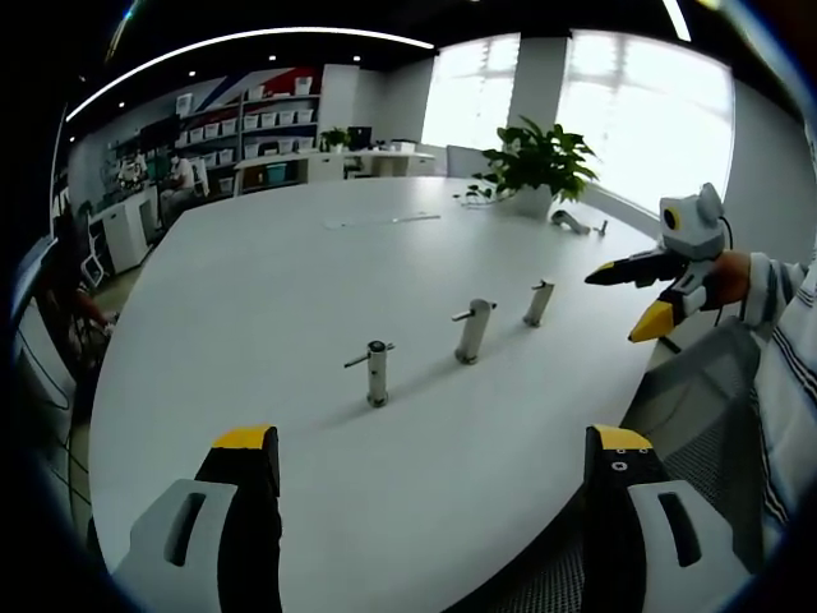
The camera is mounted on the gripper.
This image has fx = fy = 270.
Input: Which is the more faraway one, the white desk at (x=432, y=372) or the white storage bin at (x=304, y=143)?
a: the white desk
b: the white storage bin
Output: b
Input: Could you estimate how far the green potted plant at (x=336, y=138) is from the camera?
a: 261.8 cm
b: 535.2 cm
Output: a
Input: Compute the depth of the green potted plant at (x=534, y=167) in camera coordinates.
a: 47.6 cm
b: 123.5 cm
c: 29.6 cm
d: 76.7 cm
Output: d
